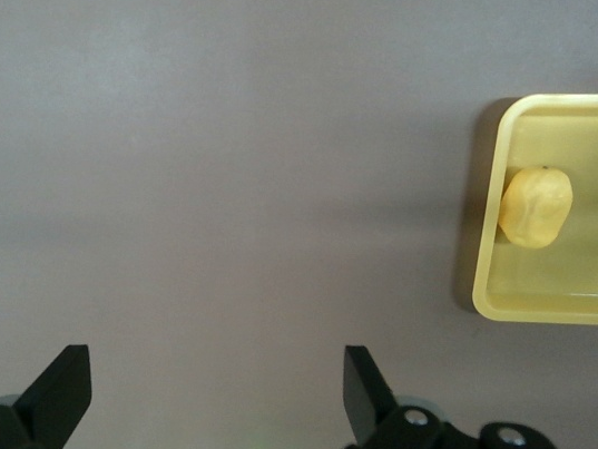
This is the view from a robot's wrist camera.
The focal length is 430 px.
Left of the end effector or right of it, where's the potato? For the potato, it's right.
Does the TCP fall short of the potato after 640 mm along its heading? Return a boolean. False
